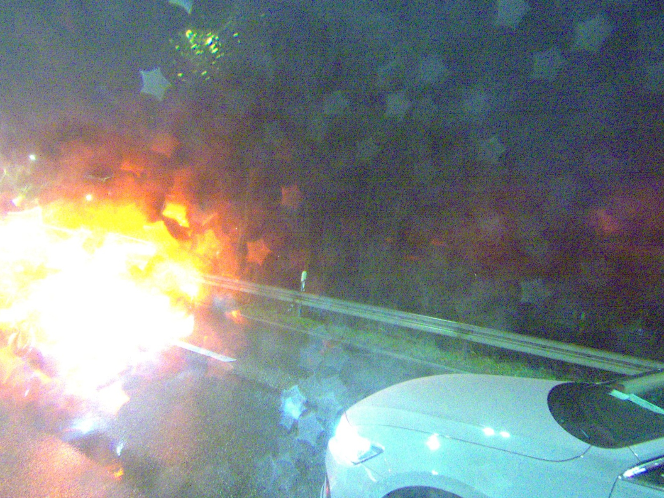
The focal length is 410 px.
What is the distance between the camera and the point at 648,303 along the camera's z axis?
37.4 ft

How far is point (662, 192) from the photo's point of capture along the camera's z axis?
38.6ft

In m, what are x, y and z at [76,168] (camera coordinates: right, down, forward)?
(-20.57, -6.25, 32.64)

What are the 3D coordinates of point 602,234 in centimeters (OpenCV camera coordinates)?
(888, -46, 1368)

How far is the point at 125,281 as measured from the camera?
443cm

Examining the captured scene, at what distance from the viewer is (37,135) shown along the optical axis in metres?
40.1

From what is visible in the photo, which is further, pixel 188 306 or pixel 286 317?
pixel 286 317

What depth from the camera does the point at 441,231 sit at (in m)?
14.2

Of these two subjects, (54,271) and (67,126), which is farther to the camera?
(67,126)

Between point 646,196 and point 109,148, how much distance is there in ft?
118

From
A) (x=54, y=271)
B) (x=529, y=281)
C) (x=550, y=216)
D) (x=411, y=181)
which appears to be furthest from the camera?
(x=550, y=216)

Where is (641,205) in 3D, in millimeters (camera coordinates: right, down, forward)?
(9767, -1320, 13210)

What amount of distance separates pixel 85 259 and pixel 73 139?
120ft

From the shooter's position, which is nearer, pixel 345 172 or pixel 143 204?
pixel 345 172

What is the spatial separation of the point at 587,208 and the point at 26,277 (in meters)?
14.7

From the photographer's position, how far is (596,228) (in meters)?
14.0

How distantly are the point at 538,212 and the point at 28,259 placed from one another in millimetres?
28380

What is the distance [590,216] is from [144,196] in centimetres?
1941

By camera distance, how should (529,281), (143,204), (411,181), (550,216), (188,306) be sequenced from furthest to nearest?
1. (550,216)
2. (529,281)
3. (143,204)
4. (411,181)
5. (188,306)

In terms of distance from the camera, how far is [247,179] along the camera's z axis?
52.1ft

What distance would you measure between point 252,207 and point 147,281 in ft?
44.3

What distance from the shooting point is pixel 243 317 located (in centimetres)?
997

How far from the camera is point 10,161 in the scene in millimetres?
31675
